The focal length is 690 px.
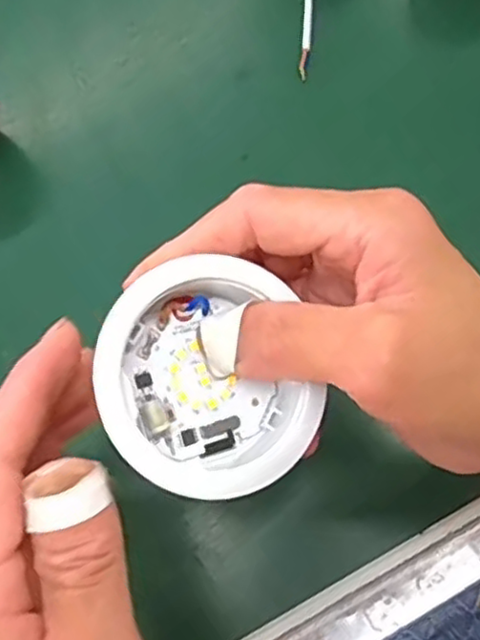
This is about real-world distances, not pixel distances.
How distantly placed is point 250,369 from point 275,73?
24.4cm

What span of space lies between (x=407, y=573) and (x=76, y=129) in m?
0.294

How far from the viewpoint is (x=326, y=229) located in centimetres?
20.9

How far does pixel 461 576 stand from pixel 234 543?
0.164m

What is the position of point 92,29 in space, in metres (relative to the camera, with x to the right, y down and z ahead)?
(-0.088, -0.174, 0.423)

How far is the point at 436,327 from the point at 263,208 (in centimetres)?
6.4

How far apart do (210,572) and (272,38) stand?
1.070 ft

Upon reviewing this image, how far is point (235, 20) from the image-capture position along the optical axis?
417mm

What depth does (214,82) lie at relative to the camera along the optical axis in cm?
40.4

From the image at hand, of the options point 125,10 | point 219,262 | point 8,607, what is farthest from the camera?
point 125,10

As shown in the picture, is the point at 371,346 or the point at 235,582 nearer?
the point at 371,346

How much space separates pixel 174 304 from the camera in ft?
0.748

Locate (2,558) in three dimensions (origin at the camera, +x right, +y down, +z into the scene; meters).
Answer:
(-0.063, 0.064, 0.192)

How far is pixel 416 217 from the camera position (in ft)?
0.695

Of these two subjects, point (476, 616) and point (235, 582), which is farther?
point (235, 582)

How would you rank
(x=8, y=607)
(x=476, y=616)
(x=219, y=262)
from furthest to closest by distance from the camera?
(x=476, y=616) > (x=219, y=262) > (x=8, y=607)

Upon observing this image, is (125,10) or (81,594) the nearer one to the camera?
(81,594)

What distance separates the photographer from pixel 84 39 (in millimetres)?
420

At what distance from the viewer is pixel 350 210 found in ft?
0.677

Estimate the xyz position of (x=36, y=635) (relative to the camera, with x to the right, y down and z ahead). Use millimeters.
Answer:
(-53, 83, 187)

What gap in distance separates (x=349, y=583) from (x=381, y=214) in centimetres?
19.5

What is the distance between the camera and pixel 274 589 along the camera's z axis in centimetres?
43.1

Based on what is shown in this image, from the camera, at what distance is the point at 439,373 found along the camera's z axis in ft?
0.618
